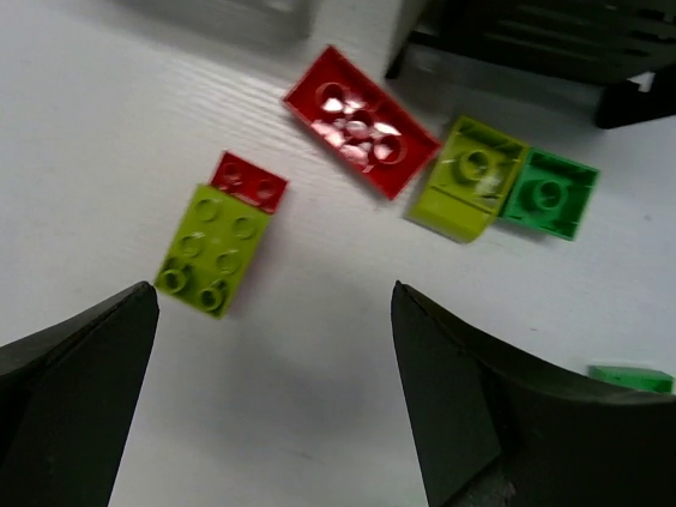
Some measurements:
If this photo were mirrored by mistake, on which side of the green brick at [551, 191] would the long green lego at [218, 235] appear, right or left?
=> right
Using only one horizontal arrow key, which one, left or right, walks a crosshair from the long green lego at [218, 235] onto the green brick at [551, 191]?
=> right
